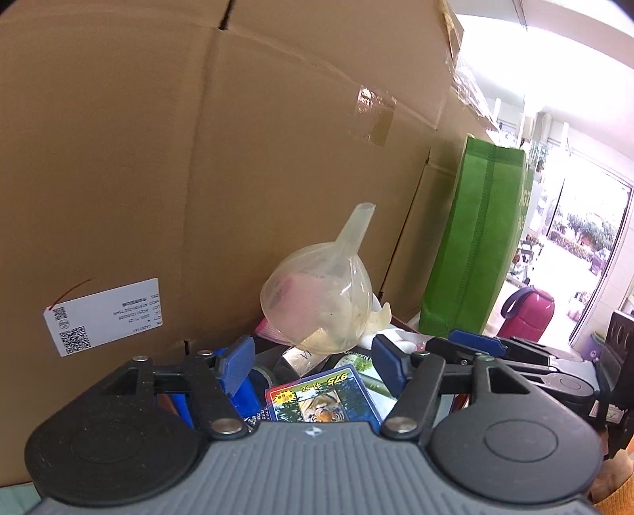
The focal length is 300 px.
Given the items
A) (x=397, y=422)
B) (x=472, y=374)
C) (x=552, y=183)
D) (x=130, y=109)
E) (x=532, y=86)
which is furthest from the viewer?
(x=552, y=183)

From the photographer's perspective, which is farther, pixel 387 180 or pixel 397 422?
pixel 387 180

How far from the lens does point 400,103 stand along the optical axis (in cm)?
25.4

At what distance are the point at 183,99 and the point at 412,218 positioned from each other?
13.96 inches

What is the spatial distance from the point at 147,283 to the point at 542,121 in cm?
309.1

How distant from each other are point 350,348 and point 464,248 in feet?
0.964

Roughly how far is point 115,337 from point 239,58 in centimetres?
18.5

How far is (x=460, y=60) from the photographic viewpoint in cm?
29.4

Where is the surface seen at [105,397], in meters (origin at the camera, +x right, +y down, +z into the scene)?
(-0.057, 0.034, 0.060)

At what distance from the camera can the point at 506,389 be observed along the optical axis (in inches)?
2.96

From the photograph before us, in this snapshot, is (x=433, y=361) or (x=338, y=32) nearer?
(x=433, y=361)

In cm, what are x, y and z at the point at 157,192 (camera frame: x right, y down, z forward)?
(-8.5, -4.3, 14.0)

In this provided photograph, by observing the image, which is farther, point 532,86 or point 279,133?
point 532,86

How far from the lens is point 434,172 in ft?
1.281

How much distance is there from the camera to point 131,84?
101 mm

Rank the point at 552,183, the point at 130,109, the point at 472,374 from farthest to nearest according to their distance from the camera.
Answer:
the point at 552,183, the point at 130,109, the point at 472,374

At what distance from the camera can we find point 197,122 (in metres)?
0.137

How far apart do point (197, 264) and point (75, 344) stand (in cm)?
9.9

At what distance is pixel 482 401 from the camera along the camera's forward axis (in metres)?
0.063

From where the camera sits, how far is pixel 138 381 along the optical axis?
0.074 m

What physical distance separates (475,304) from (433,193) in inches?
7.25

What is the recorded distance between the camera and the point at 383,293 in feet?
1.513

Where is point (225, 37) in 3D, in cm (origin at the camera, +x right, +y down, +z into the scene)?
(-4.9, -12.7, 11.8)
